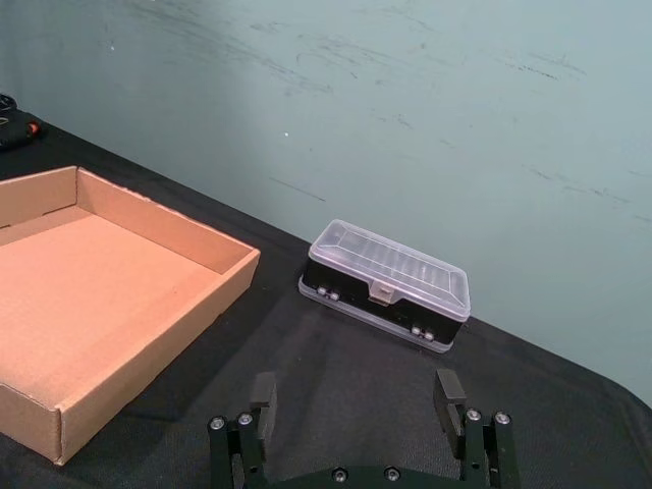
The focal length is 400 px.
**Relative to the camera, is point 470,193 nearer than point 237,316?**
nope

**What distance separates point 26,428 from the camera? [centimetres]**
18.8

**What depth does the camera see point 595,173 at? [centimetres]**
58.7

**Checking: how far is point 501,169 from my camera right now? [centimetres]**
62.8

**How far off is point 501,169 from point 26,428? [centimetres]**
64.1

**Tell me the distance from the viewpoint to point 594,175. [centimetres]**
58.8

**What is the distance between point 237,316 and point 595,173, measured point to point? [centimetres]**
56.1

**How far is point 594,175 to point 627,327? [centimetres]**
26.0

